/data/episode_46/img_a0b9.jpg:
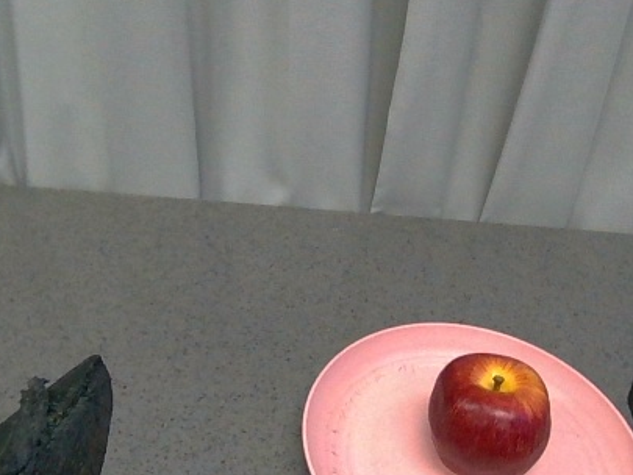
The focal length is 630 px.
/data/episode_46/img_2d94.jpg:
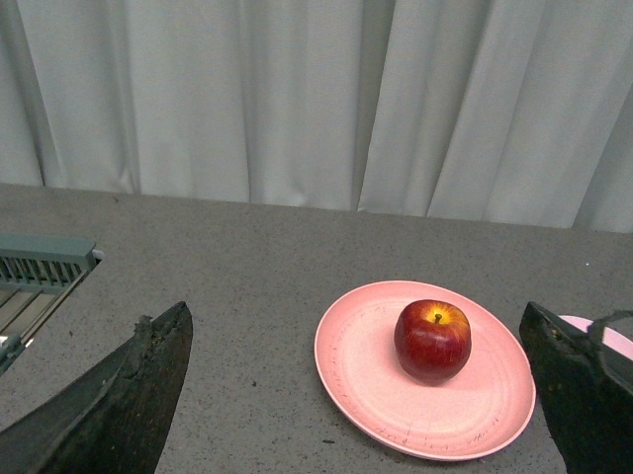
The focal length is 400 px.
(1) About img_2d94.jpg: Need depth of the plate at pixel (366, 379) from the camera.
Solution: about 0.414 m
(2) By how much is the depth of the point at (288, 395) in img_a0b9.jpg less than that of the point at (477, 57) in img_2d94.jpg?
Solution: 0.091 m
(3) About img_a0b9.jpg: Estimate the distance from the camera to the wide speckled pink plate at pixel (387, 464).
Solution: about 0.418 m
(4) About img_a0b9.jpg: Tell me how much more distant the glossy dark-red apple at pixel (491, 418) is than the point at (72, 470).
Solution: about 0.290 m
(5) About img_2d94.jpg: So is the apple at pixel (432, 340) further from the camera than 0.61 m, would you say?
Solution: no
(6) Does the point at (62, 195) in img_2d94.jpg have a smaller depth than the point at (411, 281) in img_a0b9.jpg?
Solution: no
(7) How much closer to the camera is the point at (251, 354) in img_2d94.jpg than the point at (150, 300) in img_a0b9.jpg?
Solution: 0.129 m
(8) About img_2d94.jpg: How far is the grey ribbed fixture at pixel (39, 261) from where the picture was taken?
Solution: about 0.601 m
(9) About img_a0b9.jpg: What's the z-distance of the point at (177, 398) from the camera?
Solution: about 0.470 m
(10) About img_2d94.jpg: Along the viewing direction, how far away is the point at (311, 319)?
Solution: about 0.495 m
